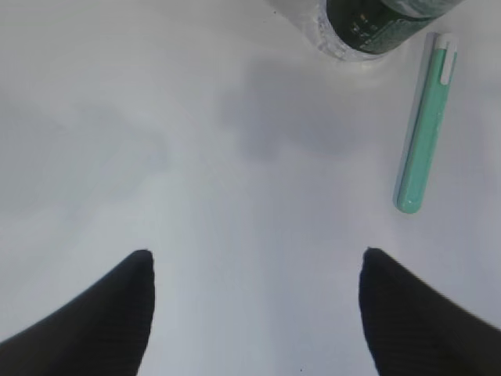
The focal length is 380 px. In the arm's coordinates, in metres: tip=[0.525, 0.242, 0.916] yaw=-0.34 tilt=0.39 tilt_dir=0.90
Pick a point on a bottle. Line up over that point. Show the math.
Bottle: pixel (358, 29)
Spot straight below the gripper: (228, 226)
Gap right in the picture ≈ 0.070 m
Gap up in the picture ≈ 0.117 m
Picture right, in the arm's axes = (cos(yaw), sin(yaw)) = (cos(-0.34), sin(-0.34)) = (0.943, -0.333)
Picture up, in the arm's axes = (-sin(yaw), cos(yaw)) = (0.333, 0.943)
Move = gap right × picture right + gap up × picture up = 0.070 × (0.943, -0.333) + 0.117 × (0.333, 0.943) = (0.105, 0.087) m
Target = tip + move = (0.525, 0.242) + (0.105, 0.087) = (0.630, 0.329) m
Length of the move = √(0.105² + 0.087²) = 0.136 m
Lined up to begin with (within 0.02 m)? 0.136 ≥ 0.02, so no
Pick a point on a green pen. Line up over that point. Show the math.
Green pen: pixel (435, 93)
Spot straight below the gripper: (228, 226)
Gap right in the picture ≈ 0.142 m
Gap up in the picture ≈ 0.091 m
Picture right, in the arm's axes = (cos(yaw), sin(yaw)) = (cos(-0.34), sin(-0.34)) = (0.943, -0.333)
Picture up, in the arm's axes = (-sin(yaw), cos(yaw)) = (0.333, 0.943)
Move = gap right × picture right + gap up × picture up = 0.142 × (0.943, -0.333) + 0.091 × (0.333, 0.943) = (0.164, 0.039) m
Target = tip + move = (0.525, 0.242) + (0.164, 0.039) = (0.689, 0.281) m
Length of the move = √(0.164² + 0.039²) = 0.169 m
Lined up to begin with (within 0.02 m)? 0.169 ≥ 0.02, so no
